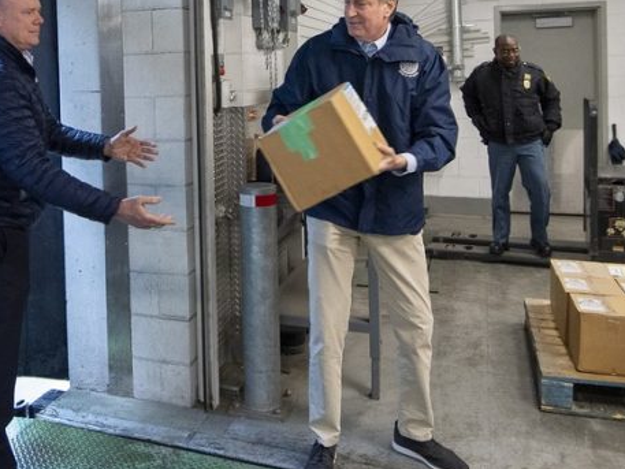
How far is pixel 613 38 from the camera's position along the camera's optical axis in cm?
868

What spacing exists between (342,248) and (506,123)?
156 inches

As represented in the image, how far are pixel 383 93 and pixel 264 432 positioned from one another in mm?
1565

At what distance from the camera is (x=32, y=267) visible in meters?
3.84

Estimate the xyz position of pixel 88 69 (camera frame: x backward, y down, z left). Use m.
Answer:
(-3.54, -0.78, 1.06)

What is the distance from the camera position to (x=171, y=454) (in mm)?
3229

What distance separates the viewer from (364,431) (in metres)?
3.51

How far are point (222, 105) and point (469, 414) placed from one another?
73.4 inches

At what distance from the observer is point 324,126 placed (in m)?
2.61

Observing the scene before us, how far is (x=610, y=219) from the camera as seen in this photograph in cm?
641

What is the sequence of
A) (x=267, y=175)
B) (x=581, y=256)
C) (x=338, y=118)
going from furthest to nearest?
(x=581, y=256), (x=267, y=175), (x=338, y=118)

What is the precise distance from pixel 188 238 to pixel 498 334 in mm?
2276

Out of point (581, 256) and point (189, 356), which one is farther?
point (581, 256)

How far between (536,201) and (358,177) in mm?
4461

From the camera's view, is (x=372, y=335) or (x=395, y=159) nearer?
(x=395, y=159)

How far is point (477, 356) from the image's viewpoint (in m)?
4.53

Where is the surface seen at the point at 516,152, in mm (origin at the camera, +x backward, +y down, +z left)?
(-6710, -686, -1673)

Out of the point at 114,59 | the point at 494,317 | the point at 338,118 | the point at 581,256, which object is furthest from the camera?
the point at 581,256

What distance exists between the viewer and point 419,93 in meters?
2.99

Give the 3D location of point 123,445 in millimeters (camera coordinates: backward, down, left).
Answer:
(-3291, 912, 818)

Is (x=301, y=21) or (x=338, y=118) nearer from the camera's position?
(x=338, y=118)

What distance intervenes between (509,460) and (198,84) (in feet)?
6.78

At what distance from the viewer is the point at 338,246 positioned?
3024mm
